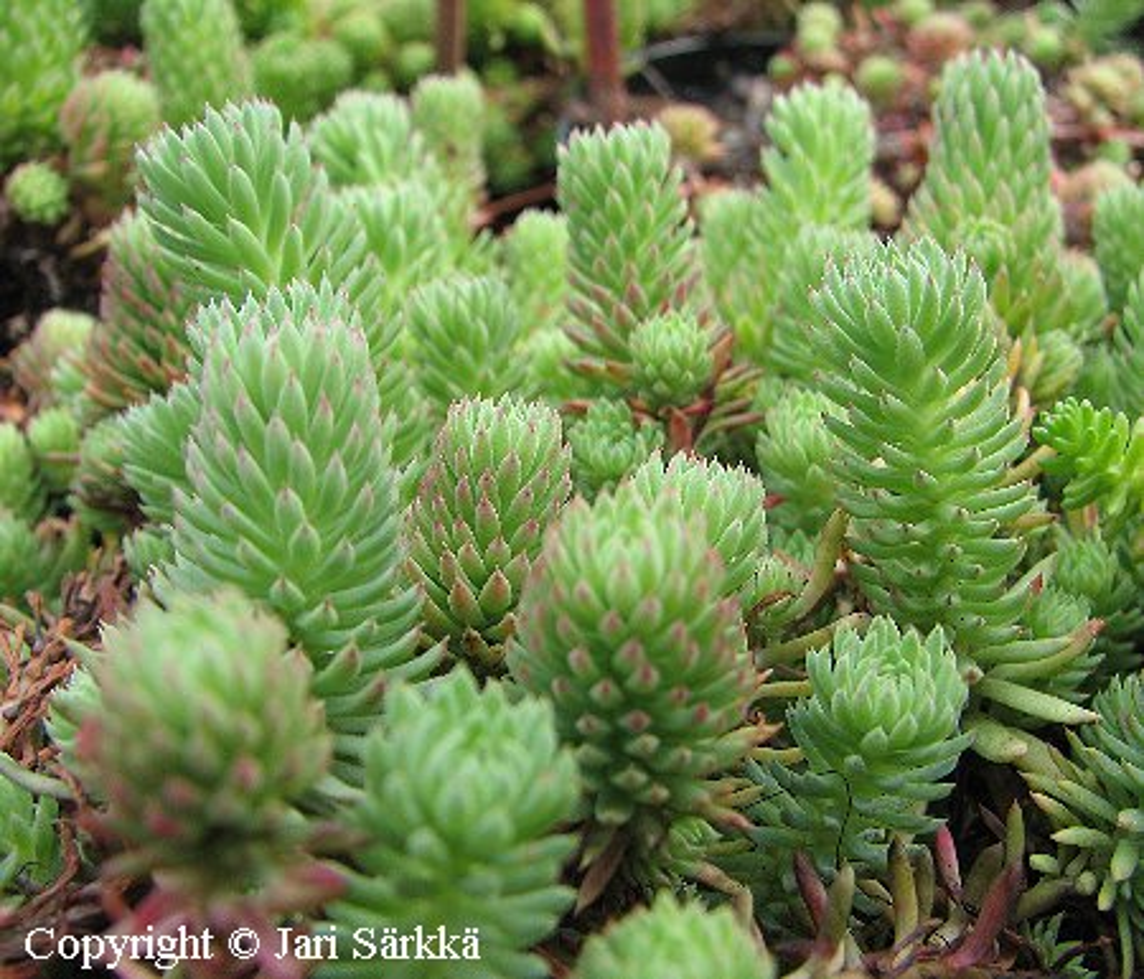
A ruler laid along the small succulent sprout at 298,497 would read about 5.0 cm.
Measured across, the small succulent sprout at 298,497 comes to 2.3 cm.
Along the camera's viewing axis, the small succulent sprout at 298,497 is 20.0 cm out.
